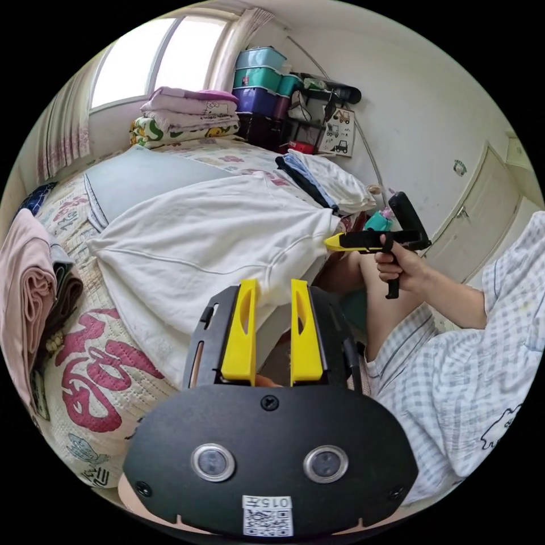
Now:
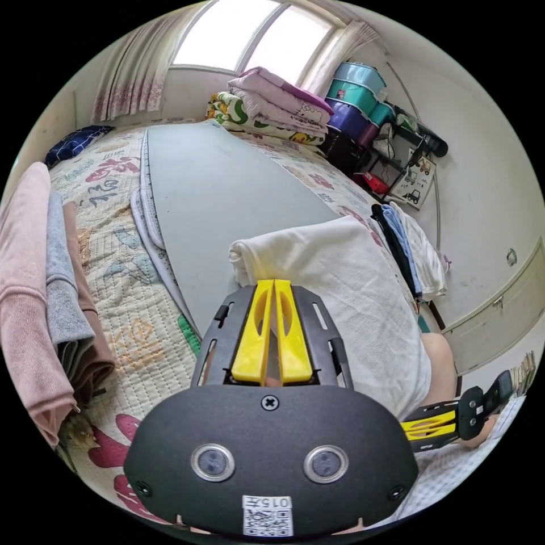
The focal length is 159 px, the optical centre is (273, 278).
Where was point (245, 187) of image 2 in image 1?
[158, 181]
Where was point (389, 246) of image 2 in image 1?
[297, 183]
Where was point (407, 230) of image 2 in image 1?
[308, 164]
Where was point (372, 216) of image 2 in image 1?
[278, 168]
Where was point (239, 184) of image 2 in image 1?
[154, 181]
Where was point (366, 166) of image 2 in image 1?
[290, 136]
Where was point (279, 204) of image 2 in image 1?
[181, 182]
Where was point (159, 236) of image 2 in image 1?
[107, 222]
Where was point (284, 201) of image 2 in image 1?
[186, 179]
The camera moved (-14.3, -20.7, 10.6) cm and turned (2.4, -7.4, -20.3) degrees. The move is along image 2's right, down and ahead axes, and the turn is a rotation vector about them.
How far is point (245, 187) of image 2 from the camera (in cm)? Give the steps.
Same point in image 1: (158, 181)
Lens distortion: too large to triangulate
Estimated depth ~ 37.4 cm
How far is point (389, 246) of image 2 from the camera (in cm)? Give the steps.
Same point in image 1: (297, 183)
Lens distortion: too large to triangulate
Estimated depth ~ 55.5 cm
